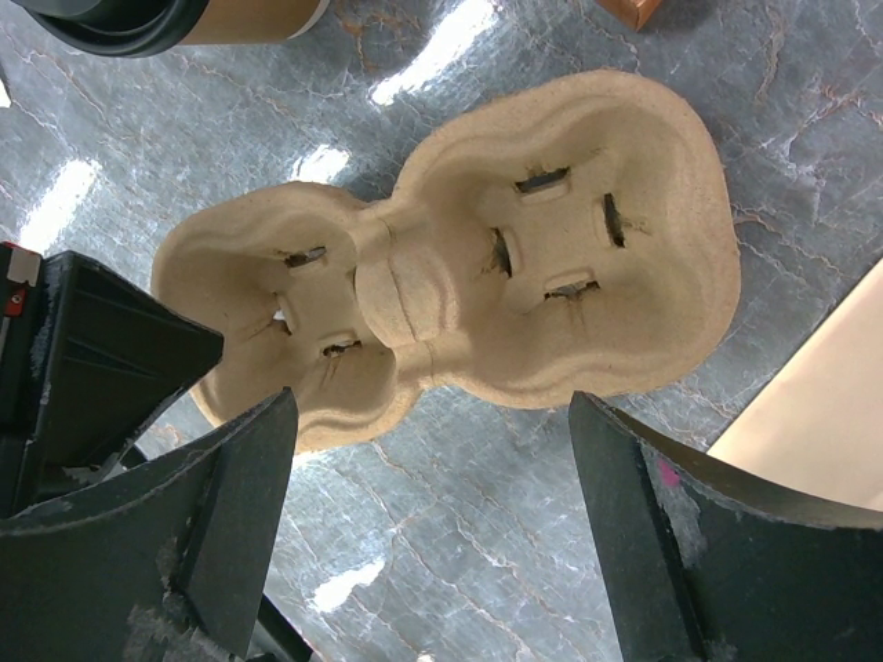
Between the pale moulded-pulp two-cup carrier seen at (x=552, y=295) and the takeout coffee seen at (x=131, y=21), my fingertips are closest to the pale moulded-pulp two-cup carrier.
